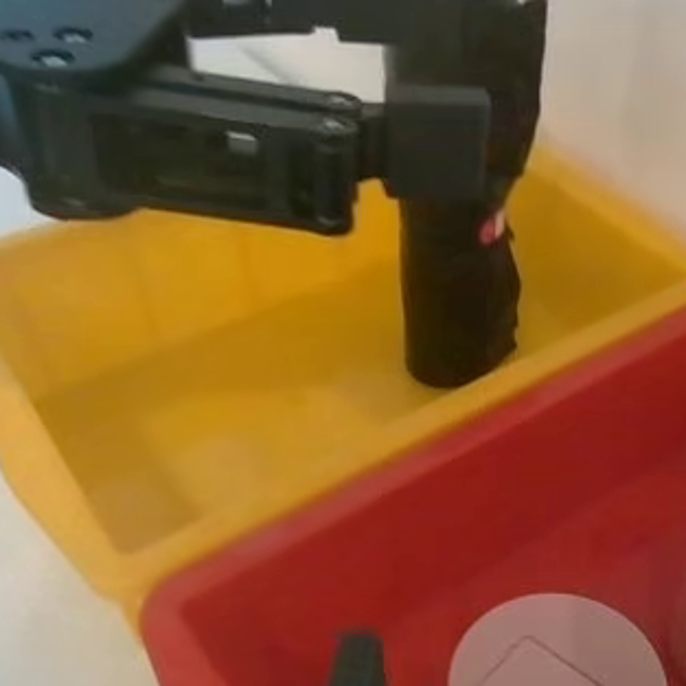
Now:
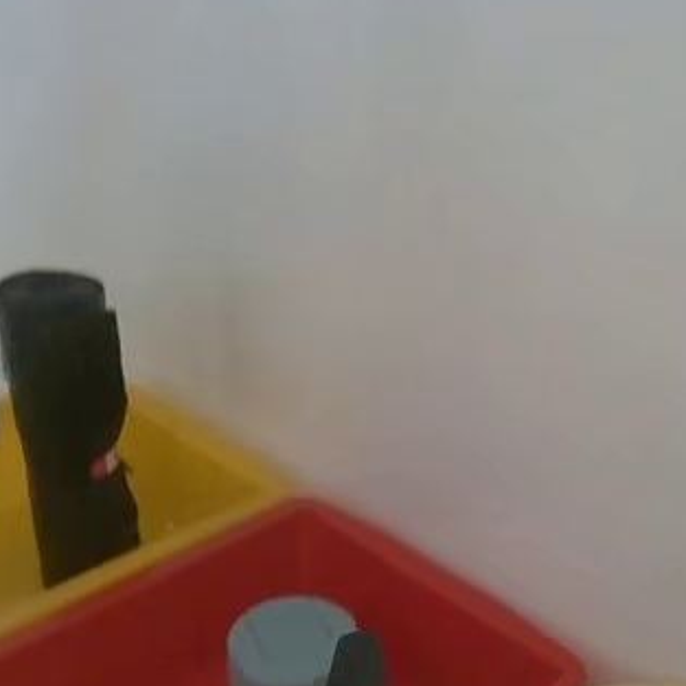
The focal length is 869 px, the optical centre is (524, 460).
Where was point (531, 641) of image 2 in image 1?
out of view
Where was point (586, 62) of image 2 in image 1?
out of view
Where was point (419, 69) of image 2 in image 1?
out of view
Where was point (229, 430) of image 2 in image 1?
[626, 186]
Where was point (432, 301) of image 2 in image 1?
out of view
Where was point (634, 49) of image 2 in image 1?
out of view
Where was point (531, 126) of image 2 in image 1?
out of view
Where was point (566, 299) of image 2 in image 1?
out of view
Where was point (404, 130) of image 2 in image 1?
out of view
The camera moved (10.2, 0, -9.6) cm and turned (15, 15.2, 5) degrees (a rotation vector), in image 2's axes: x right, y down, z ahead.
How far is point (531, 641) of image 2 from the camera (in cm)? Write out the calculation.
In image 1: out of view, so can't triangulate
Depth by eye ≈ 37.2 cm
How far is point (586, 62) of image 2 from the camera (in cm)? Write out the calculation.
In image 1: out of view, so can't triangulate
Depth by eye ≈ 29.7 cm
